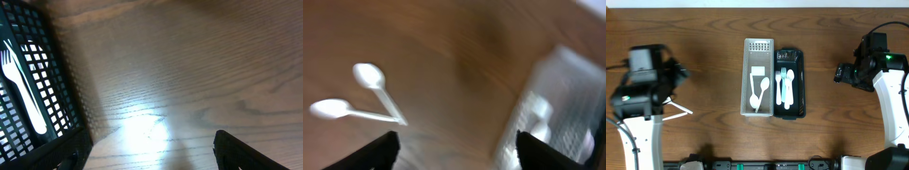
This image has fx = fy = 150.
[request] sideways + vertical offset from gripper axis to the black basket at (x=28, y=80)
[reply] left 14.1 centimetres, then up 0.2 centimetres
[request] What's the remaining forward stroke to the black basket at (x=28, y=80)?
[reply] approx. 8.9 centimetres
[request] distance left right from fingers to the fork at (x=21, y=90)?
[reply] left 22.8 centimetres
